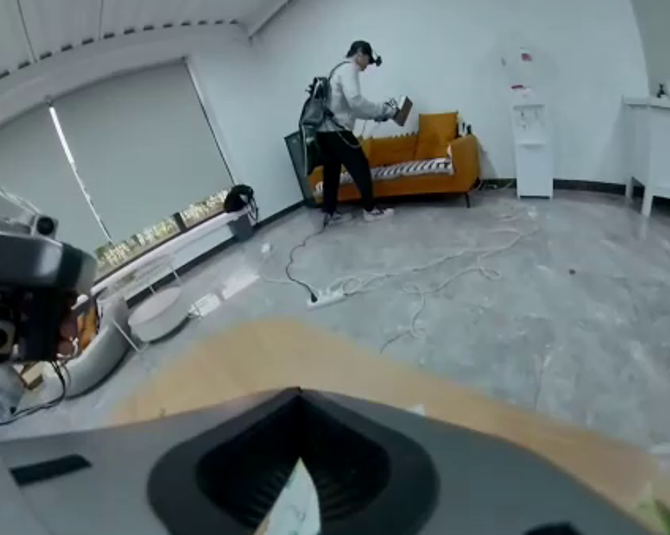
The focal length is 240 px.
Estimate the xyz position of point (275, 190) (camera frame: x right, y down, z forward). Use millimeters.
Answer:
(-861, -1158, 3362)

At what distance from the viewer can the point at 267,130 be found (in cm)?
310.9

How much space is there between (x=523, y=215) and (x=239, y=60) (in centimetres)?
382.1

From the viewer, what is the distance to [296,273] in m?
1.692

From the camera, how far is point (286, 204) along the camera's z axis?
353.6 cm

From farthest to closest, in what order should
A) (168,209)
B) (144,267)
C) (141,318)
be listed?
1. (168,209)
2. (144,267)
3. (141,318)

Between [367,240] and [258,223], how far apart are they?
1995 millimetres

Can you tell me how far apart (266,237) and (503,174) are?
264.0 cm

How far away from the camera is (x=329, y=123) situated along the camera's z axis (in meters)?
1.826

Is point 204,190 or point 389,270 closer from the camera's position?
point 389,270

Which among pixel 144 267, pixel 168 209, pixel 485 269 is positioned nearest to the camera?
pixel 485 269

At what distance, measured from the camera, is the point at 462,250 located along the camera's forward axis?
135.2 centimetres

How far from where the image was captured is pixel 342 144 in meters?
1.922

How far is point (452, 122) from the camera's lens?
1.991 metres

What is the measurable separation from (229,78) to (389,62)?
6.868 feet

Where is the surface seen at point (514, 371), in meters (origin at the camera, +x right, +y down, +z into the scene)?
(0.581, 0.323, 0.640)

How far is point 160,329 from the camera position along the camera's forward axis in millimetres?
1277

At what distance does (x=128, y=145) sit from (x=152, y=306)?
206.1 centimetres

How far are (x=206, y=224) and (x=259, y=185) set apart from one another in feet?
3.155

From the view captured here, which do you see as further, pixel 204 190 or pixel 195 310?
pixel 204 190

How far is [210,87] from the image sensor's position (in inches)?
95.13

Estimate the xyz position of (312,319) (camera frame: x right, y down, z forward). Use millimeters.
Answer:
(-115, 266, 1185)

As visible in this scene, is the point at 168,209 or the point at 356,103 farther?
the point at 168,209
